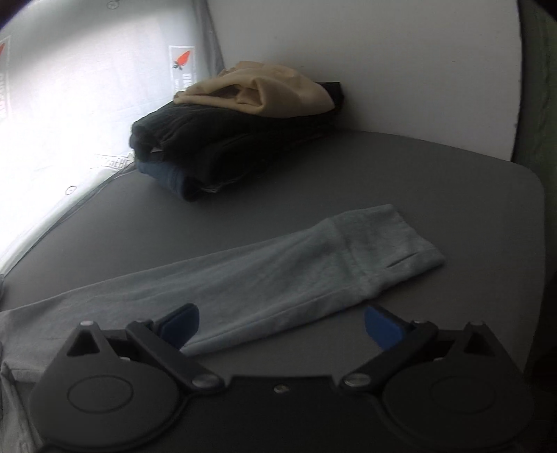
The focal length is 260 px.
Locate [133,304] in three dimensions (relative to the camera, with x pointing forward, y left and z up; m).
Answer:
(0.217, 0.148, -0.064)

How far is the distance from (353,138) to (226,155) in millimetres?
236

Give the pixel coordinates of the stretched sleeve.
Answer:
(278,275)

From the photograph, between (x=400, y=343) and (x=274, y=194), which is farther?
(x=274, y=194)

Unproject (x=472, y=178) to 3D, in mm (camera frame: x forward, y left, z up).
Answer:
(270, -247, 80)

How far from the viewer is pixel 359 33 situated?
1.073 ft

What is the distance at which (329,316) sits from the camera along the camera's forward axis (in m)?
0.178

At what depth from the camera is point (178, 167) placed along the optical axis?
0.306 meters

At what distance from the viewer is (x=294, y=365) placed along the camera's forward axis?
155 millimetres

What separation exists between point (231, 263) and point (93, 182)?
1.598ft

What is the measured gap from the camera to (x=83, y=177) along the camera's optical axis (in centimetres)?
44.4

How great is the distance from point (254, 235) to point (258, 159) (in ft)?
0.414

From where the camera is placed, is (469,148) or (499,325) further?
(469,148)

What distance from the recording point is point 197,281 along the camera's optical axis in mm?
223

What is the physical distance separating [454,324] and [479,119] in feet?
1.138

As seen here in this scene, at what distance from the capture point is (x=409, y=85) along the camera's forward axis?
1.116ft

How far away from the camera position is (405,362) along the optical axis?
6.1cm

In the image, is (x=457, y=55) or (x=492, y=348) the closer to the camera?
(x=492, y=348)
